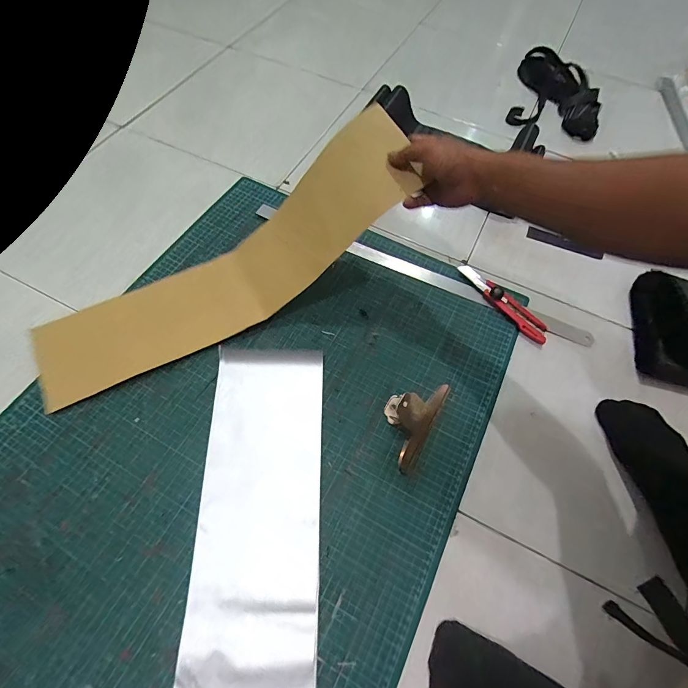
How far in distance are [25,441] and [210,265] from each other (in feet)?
1.116

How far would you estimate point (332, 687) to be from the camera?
14.84 inches

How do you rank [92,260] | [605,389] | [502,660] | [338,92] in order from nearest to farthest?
[502,660] → [605,389] → [92,260] → [338,92]

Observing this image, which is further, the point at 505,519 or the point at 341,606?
the point at 505,519

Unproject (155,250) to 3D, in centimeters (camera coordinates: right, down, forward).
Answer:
(-33.4, -16.6, 63.0)

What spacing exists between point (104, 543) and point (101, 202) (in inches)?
22.92

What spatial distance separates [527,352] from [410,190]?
0.318m

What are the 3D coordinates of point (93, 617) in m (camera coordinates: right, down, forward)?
(-0.270, 0.295, 0.385)

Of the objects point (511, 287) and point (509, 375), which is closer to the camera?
point (509, 375)

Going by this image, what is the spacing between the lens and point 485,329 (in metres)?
0.585

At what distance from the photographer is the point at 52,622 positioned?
1.247 feet

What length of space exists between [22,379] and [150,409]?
0.638 ft

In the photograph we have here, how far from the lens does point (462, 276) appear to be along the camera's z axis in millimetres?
621

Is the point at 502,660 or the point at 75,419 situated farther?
the point at 75,419

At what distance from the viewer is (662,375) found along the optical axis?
550 mm

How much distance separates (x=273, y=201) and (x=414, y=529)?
599 millimetres

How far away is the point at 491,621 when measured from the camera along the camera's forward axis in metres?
0.406

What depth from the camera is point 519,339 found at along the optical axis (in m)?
0.579

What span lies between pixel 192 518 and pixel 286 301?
1.018 feet

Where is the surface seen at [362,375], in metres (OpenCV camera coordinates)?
(0.027, 0.048, 0.537)

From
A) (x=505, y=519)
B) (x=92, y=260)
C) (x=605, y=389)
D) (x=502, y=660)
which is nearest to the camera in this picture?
(x=502, y=660)

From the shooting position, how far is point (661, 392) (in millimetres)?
544

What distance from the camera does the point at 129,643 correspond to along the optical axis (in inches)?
14.96
